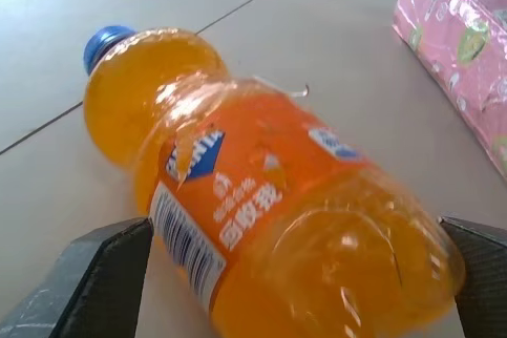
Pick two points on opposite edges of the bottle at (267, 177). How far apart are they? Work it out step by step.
Actual span ~ 5.6 cm
Endpoints: (174, 260), (326, 126)
Apparent span = sqrt((326 - 174)**2 + (260 - 126)**2) = 203 px
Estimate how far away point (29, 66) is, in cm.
21.9
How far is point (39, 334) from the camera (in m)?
0.058
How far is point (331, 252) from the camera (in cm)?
8.4
